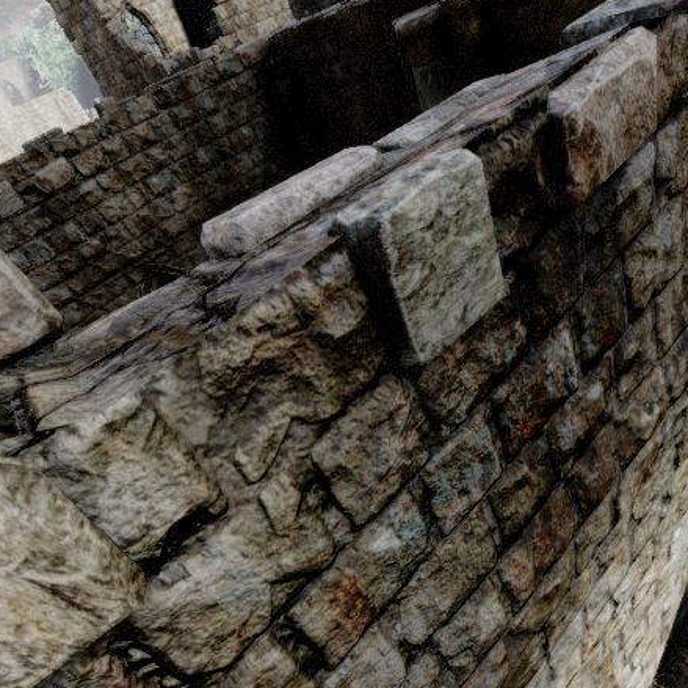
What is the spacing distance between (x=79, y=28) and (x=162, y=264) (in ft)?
45.7

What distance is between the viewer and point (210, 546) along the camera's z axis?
3.97ft

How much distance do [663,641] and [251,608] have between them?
5769 millimetres

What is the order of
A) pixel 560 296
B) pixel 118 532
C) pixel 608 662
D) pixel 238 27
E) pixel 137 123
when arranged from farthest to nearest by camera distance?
1. pixel 238 27
2. pixel 137 123
3. pixel 608 662
4. pixel 560 296
5. pixel 118 532

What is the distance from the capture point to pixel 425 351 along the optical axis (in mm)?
1379

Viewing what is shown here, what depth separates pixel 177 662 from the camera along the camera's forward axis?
1.23 metres

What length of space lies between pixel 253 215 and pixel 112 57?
21.6 metres

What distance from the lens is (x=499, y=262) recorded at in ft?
4.87

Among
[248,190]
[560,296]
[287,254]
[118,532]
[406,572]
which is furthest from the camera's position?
[248,190]

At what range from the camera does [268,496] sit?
50.4 inches

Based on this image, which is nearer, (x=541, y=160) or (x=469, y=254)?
(x=469, y=254)

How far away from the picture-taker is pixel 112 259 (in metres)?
9.85

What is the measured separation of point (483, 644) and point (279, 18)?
74.0ft

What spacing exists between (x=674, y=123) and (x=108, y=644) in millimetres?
2754

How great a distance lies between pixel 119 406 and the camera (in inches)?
39.8

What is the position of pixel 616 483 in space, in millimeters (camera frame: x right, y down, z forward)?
(1516, 778, 2671)

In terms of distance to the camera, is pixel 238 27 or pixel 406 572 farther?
pixel 238 27

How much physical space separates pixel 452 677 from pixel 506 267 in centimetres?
175

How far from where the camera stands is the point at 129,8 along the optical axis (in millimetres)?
21119

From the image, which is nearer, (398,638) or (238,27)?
(398,638)

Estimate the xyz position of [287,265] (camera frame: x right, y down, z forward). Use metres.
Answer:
(-0.14, -0.19, 1.26)

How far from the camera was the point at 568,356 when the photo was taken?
2.09 m

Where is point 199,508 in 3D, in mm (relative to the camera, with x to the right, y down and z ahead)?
(-334, 388, 1170)
